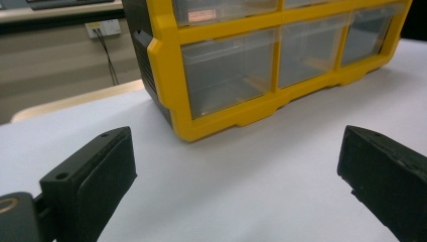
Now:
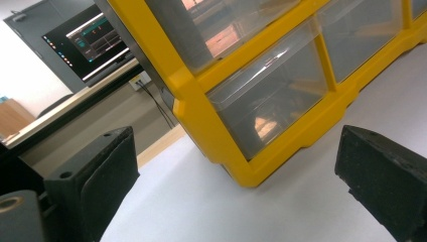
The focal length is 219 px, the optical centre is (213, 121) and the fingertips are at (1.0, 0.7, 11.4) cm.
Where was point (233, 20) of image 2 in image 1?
[218, 5]
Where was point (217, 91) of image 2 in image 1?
[189, 48]
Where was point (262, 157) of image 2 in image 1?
[203, 120]
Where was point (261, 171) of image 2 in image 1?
[199, 130]
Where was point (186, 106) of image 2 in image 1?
[162, 47]
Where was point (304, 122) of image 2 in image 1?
[243, 106]
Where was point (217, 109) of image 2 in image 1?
[184, 62]
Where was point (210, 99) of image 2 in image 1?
[182, 51]
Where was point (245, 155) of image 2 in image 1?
[191, 112]
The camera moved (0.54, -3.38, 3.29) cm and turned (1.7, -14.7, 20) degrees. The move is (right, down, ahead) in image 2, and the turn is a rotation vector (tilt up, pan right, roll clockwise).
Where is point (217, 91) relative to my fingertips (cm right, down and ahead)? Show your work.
Same point in image 1: (189, 48)
Lens distortion: small
Corrected for the turn = (189, 48) rotated by (-1.7, 14.7, -20) degrees = (222, 58)
Shift in y = 58 − 91 = -33 px
Pixels from centre = 58 − 121 = -63 px
Depth = (focal length × move down − pixels from centre × move ahead) ÷ shift = (219 × (-3.38) − (-63) × 3.29) ÷ (-33) = (-740.22 − (-207.27)) ÷ (-33) = -532.95 ÷ (-33) = 16.2 cm
Right of the camera = (x − centre x) × depth ÷ focal length = (217 − 213) × 16.2 ÷ 219 = 0.3 cm
Down from the camera = (y − centre y) × depth ÷ focal length = (91 − 121) × 16.2 ÷ 219 = -2.2 cm
From the fingertips = (right, down, depth) − fingertips = (0.3, -2.2, 16.2) − (1.0, 0.7, 11.4) = (-0.7, -2.9, 4.8) cm
Between the fingers? no
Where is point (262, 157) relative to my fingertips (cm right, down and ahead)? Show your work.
Same point in image 1: (203, 120)
Lens distortion: small
Corrected for the turn = (203, 120) rotated by (-1.7, 14.7, -20) degrees = (260, 120)
Shift in y = 120 − 157 = -37 px
Pixels from centre = 120 − 121 = -1 px
Depth = (focal length × move down − pixels from centre × move ahead) ÷ shift = (219 × (-3.38) − (-1) × 3.29) ÷ (-37) = (-740.22 − (-3.29)) ÷ (-37) = -736.93 ÷ (-37) = 19.9 cm
Right of the camera = (x − centre x) × depth ÷ focal length = (262 − 213) × 19.9 ÷ 219 = 4.5 cm
Down from the camera = (y − centre y) × depth ÷ focal length = (157 − 121) × 19.9 ÷ 219 = 3.3 cm
From the fingertips = (right, down, depth) − fingertips = (4.5, 3.3, 19.9) − (1.0, 0.7, 11.4) = (3.5, 2.6, 8.5) cm
Between the fingers? no
